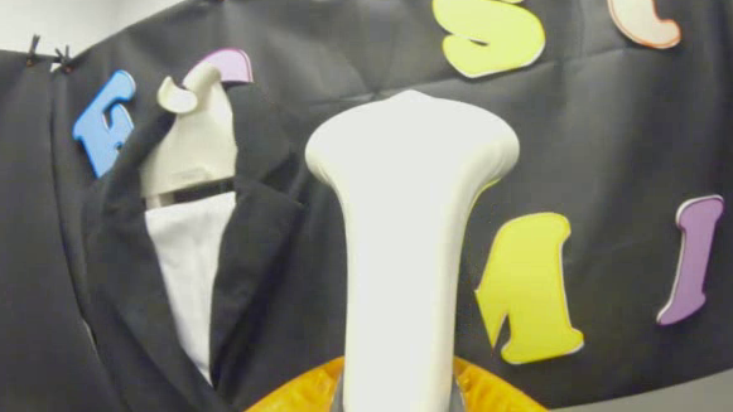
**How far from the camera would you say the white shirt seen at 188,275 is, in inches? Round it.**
14 inches or so.

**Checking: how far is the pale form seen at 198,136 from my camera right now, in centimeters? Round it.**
It's 37 centimeters away.

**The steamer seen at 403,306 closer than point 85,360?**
yes

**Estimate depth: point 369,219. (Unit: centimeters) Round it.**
Close to 14 centimeters.

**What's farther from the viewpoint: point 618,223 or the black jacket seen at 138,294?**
I'd go with point 618,223.

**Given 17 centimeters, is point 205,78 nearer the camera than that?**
no

